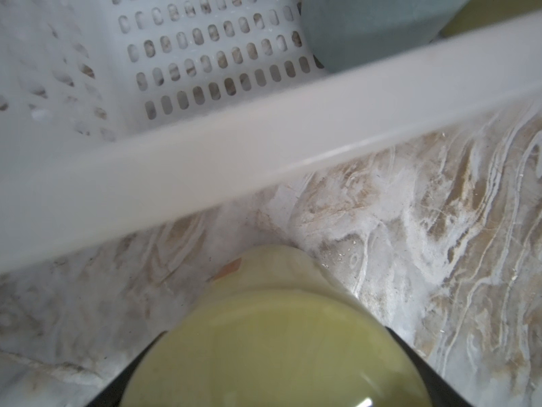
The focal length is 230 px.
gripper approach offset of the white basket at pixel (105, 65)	7.7 centimetres
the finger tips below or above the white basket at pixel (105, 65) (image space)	below
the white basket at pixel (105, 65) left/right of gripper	left
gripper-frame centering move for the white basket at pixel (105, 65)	left 9.0 centimetres, up 9.8 centimetres
